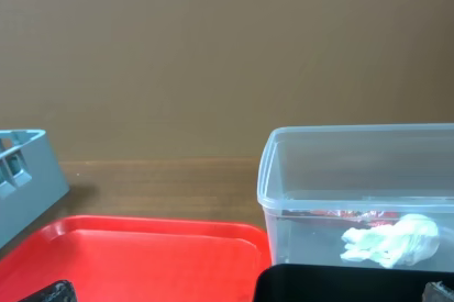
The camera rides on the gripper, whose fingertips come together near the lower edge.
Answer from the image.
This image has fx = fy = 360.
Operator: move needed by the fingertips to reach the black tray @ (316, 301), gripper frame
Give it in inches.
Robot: To land the fingertips on the black tray, translate the gripper 2.3 inches right, 6.7 inches down and 6.7 inches forward.
